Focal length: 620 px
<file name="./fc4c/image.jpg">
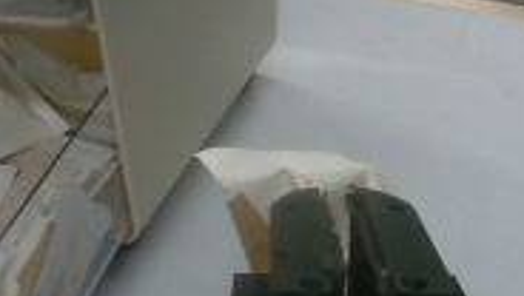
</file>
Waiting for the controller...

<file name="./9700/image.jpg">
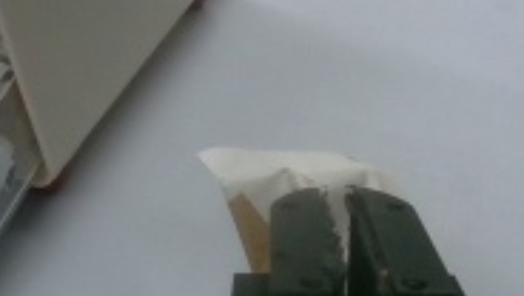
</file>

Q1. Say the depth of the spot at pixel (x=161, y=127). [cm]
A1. About 22.6 centimeters

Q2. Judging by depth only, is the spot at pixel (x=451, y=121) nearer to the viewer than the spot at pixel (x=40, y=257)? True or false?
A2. False

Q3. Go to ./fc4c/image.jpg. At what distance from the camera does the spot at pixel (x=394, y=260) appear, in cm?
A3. About 8.2 centimeters

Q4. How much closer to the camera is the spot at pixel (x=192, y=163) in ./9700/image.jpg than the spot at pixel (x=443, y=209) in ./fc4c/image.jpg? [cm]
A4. 5.2 centimeters

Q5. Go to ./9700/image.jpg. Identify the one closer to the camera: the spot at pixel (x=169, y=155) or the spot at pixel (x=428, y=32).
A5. The spot at pixel (x=169, y=155)

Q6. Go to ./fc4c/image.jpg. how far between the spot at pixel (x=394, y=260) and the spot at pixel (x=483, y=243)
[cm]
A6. About 18.6 centimeters

